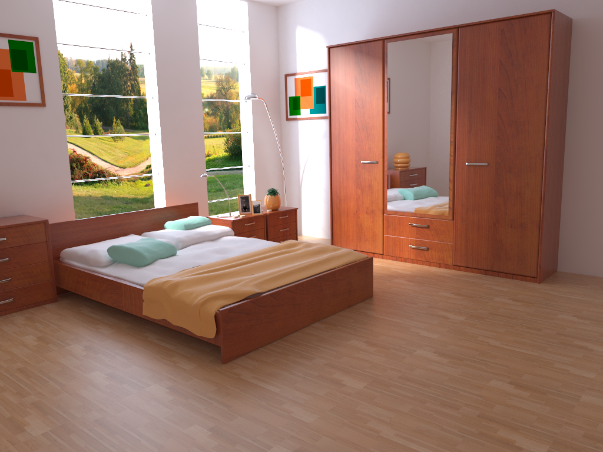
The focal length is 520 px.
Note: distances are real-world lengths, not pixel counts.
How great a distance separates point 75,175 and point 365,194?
3717 millimetres

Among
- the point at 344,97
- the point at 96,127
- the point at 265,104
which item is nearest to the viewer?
the point at 344,97

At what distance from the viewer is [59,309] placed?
3.69 m

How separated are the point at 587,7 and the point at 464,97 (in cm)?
108

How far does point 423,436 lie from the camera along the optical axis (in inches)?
80.6

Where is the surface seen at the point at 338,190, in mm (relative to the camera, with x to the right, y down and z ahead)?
(361, -344, 5124)

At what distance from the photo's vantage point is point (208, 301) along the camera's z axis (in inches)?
110

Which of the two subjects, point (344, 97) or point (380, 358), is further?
point (344, 97)

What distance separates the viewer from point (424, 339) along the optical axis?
2.99m

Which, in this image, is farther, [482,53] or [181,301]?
[482,53]

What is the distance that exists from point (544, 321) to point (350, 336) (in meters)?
1.22

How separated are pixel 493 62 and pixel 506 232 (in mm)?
1319

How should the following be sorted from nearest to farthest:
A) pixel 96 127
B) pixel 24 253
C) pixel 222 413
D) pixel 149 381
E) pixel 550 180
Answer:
pixel 222 413
pixel 149 381
pixel 24 253
pixel 550 180
pixel 96 127

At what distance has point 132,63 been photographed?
6734mm

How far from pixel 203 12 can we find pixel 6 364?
5693 mm

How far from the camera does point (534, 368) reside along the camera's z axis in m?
2.60

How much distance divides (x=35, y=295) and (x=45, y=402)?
1.58 m

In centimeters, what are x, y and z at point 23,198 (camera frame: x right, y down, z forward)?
(-214, -21, 401)

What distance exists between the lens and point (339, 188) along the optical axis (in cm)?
511

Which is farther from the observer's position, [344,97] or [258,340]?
[344,97]

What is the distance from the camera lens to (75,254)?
151 inches

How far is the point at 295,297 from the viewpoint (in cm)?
313

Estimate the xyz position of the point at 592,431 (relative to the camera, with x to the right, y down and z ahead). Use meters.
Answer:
(1.14, 0.81, 2.05)
